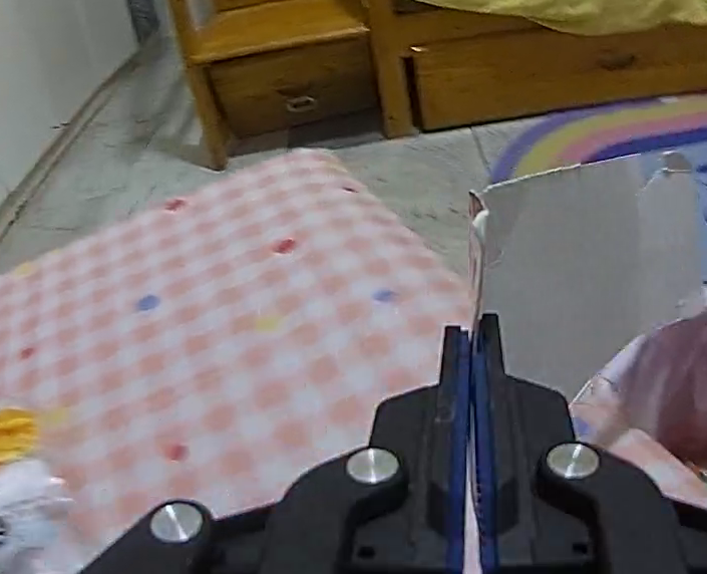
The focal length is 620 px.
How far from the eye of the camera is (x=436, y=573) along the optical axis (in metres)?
0.068

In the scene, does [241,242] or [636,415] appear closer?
[241,242]

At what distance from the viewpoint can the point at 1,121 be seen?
4.769ft

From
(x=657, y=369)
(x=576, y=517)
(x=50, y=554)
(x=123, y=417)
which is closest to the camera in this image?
(x=576, y=517)

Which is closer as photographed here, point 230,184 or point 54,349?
point 54,349

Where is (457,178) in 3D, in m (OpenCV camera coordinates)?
(0.209, -0.218, 1.218)

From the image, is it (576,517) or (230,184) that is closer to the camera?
(576,517)

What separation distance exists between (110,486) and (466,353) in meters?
0.235

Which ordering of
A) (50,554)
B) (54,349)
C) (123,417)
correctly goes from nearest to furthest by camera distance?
(50,554), (123,417), (54,349)

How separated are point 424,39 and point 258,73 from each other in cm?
41.9

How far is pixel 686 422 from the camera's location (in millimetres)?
528

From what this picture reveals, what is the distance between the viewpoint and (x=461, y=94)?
131.9 centimetres

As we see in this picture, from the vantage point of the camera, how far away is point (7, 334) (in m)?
0.391

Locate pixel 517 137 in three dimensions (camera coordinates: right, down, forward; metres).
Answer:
(0.357, -0.324, 1.289)

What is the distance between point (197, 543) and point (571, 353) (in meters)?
0.136

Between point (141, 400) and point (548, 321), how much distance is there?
23.4cm

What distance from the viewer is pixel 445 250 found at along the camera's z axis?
1.048 meters

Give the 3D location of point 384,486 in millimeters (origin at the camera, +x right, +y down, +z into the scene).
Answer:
(3, 26, 77)

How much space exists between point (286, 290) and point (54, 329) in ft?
0.545

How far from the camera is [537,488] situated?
0.251 ft

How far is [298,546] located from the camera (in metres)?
0.068

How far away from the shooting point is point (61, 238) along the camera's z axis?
4.530ft

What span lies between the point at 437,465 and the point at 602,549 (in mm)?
28
